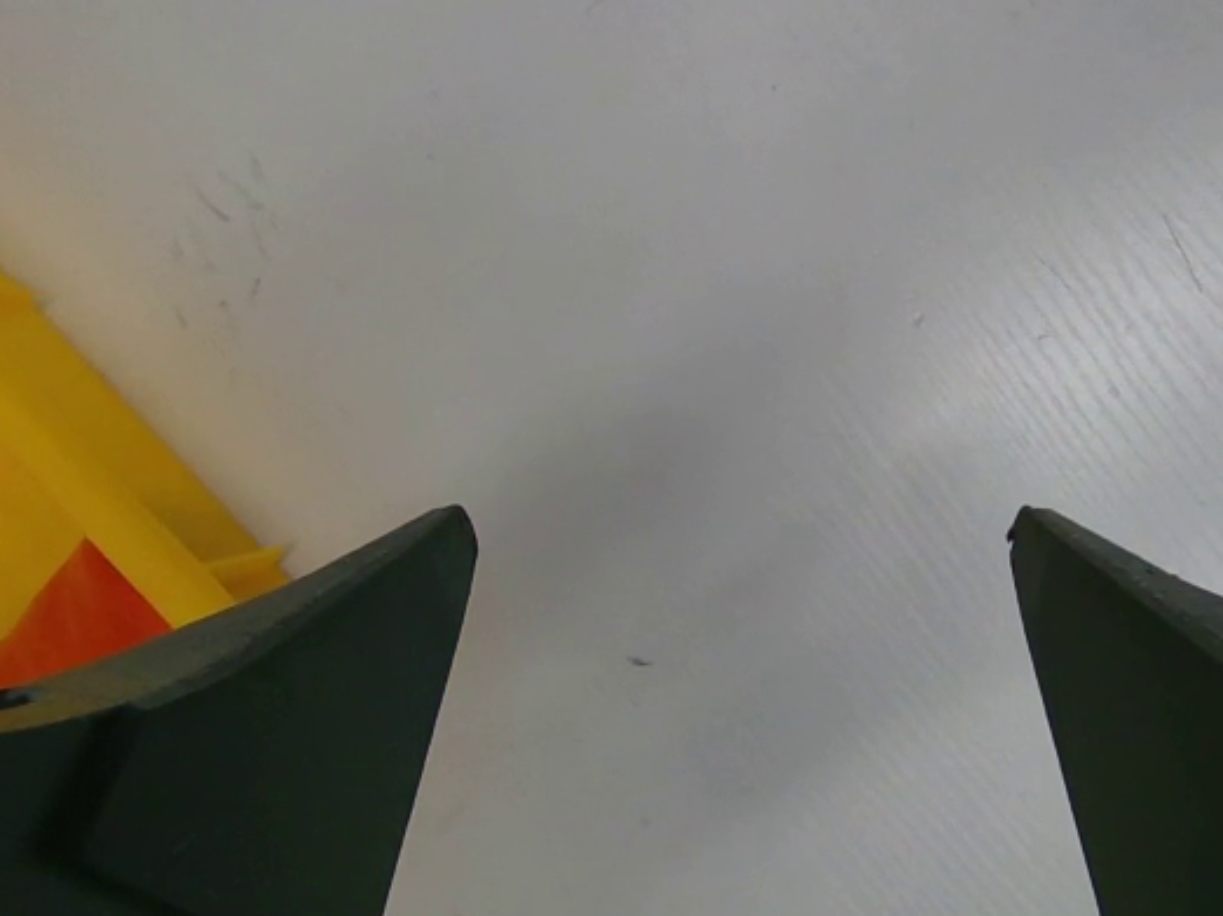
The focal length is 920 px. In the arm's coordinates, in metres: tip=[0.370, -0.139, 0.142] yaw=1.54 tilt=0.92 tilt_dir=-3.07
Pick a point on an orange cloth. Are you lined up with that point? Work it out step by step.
Orange cloth: pixel (90, 612)
Spot straight below the gripper: (803, 490)
Error right in the image ≈ -0.205 m
Error up in the image ≈ -0.035 m
Image right, in the arm's axes = (cos(yaw), sin(yaw)) = (cos(1.54), sin(1.54)) = (0.031, 1.000)
Image up, in the arm's axes = (-sin(yaw), cos(yaw)) = (-1.000, 0.031)
Move = error right × image right + error up × image up = -0.205 × (0.031, 1.000) + (-0.035) × (-1.000, 0.031) = (0.029, -0.206) m
Goal = tip + move = (0.370, -0.139) + (0.029, -0.206) = (0.399, -0.345) m
Distance to move = √(0.029² + (-0.206)²) = 0.208 m
Lined up (within 0.02 m)? 0.208 ≥ 0.02, so no
